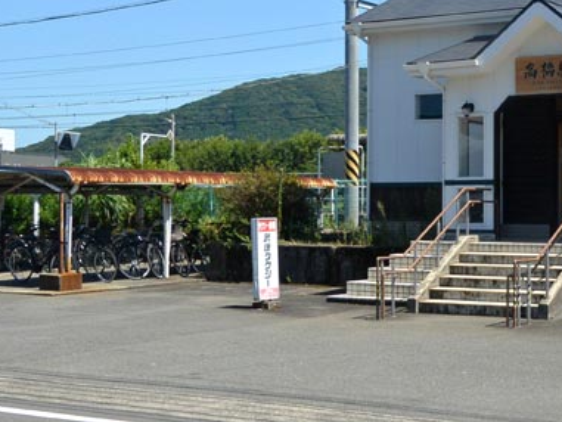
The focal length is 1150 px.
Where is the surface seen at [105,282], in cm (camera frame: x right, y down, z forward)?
(-366, 149, 2475)

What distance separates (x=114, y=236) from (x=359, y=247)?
6.55 m

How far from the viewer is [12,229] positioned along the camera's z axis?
1303 inches

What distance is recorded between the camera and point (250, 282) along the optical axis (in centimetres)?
2433

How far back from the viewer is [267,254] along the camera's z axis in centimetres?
1833

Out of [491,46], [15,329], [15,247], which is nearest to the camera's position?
[15,329]

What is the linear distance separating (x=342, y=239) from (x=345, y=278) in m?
1.60

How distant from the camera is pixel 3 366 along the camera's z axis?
12955 millimetres

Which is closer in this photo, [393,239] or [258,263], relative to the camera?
[258,263]

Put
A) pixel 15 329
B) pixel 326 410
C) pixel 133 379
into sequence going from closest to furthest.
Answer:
pixel 326 410, pixel 133 379, pixel 15 329

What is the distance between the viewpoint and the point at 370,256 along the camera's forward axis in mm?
21552

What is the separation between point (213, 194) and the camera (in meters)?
29.0

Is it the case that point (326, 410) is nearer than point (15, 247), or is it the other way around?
point (326, 410)

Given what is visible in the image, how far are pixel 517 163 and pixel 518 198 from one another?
0.66m

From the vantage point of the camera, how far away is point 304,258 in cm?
2241

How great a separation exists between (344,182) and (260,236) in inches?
406

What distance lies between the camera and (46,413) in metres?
9.98

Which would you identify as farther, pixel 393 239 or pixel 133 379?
pixel 393 239

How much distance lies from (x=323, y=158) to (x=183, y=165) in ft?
131

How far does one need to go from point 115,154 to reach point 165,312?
99.1ft

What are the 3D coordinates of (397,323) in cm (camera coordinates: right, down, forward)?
(164, 159, 1620)

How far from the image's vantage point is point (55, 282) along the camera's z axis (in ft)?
74.6

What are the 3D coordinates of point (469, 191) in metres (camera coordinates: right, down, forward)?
(3.38, -0.35, 20.46)
